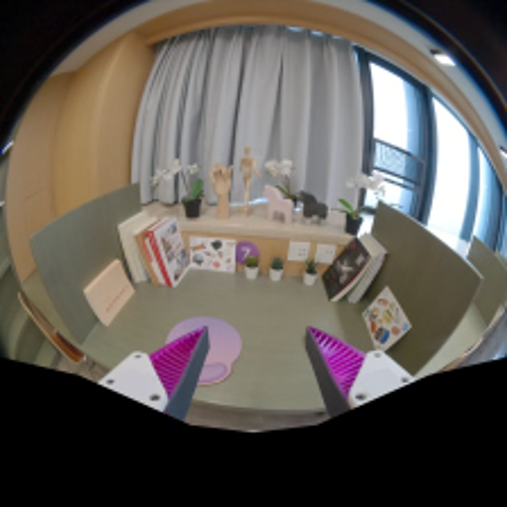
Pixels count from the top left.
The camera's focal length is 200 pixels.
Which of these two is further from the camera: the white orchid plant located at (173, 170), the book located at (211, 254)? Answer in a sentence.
I'd go with the book.
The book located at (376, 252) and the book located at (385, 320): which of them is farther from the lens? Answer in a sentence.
The book located at (376, 252) is deeper.
